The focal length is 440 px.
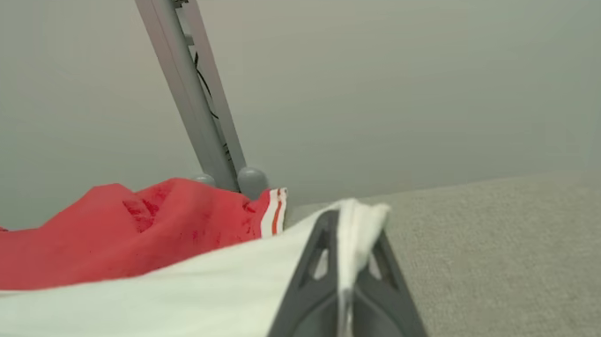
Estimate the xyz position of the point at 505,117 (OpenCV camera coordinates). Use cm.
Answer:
(27.0, -6.9, 54.8)

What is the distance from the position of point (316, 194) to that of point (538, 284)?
1.420 ft

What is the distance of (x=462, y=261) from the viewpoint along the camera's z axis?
251 mm

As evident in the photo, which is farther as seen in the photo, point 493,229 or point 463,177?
point 463,177

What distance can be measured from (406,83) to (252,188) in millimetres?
259

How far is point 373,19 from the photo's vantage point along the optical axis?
50.7 centimetres

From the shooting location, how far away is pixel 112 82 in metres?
0.573

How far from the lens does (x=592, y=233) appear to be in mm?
252

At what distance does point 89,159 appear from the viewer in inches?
24.87

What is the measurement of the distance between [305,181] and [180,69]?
0.220 meters

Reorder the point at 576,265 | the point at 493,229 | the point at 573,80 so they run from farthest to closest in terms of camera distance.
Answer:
1. the point at 573,80
2. the point at 493,229
3. the point at 576,265

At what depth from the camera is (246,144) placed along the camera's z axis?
60.6 centimetres

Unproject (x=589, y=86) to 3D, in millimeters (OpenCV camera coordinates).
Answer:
(368, -107, 516)

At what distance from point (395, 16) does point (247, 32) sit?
0.571ft

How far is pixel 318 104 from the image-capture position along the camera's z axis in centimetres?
56.6

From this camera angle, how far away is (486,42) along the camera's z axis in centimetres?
50.5

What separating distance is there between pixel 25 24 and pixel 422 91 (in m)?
0.479

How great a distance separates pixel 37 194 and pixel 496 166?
666 mm

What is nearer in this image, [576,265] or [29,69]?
[576,265]

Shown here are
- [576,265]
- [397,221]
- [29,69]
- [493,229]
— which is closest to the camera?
[576,265]

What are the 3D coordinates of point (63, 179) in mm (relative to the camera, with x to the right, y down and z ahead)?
(-336, 17, 654)

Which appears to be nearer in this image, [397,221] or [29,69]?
[397,221]

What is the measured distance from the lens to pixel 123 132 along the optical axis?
0.608m
